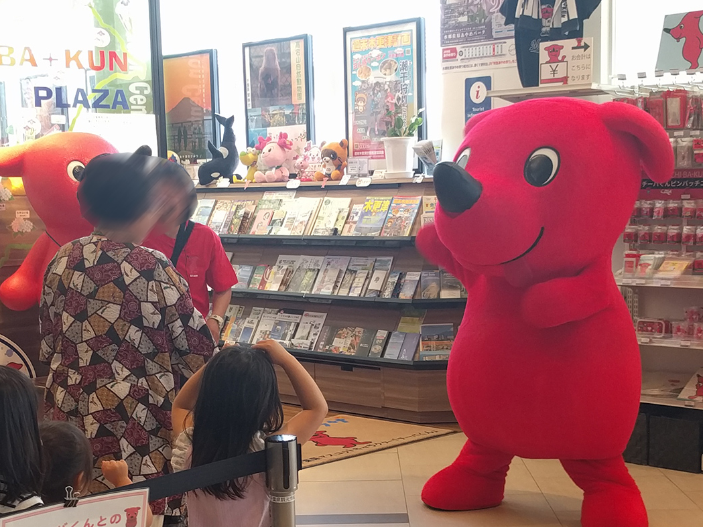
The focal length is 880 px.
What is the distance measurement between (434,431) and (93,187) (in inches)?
126

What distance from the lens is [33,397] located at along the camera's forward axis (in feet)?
6.84

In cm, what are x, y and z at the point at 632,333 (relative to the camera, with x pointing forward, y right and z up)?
(332, 107, -27)

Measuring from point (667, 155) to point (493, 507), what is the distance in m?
1.66

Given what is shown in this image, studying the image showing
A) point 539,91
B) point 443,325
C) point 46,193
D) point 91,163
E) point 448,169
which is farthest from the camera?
point 443,325

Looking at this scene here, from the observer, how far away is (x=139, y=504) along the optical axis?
1476 millimetres

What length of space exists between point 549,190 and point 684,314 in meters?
2.02

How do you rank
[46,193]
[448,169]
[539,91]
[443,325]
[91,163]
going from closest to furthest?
[91,163] → [448,169] → [46,193] → [539,91] → [443,325]

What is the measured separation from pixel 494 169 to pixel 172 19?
5313 mm

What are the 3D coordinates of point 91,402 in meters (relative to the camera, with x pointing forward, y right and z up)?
(2.30, -0.68, -0.36)

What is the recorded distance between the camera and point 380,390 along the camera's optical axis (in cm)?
544

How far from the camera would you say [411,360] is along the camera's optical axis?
17.1 ft

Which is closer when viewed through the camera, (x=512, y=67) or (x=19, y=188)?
(x=19, y=188)

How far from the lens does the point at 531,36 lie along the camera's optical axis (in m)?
4.72

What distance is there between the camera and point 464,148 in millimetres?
3281

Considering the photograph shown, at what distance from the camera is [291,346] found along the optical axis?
5774mm

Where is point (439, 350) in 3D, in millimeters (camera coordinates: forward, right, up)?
(5222, 528, -519)

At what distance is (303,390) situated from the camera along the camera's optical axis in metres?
2.35

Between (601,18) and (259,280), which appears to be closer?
(601,18)

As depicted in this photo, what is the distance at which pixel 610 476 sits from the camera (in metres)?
3.36

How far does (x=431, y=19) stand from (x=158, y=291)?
433cm

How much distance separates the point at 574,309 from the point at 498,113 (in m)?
0.78

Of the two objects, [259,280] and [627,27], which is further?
[259,280]
